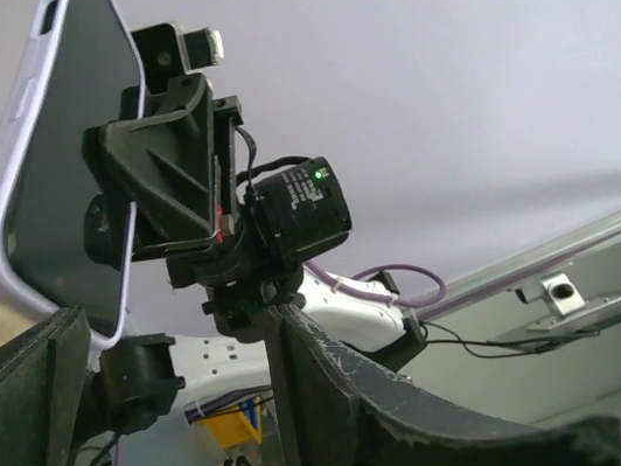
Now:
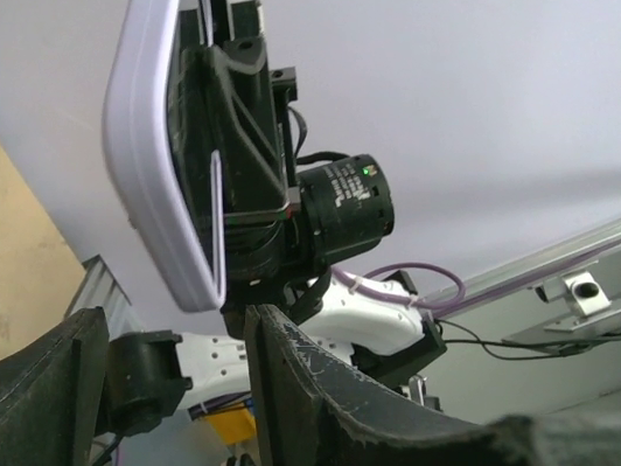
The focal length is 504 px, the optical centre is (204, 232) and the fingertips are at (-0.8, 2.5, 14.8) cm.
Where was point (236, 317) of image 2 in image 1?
[219, 318]
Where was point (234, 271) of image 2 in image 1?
[209, 277]
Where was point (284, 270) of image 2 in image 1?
[258, 270]
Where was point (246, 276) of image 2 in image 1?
[220, 279]
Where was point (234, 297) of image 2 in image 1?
[216, 298]
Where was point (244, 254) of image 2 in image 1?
[212, 262]
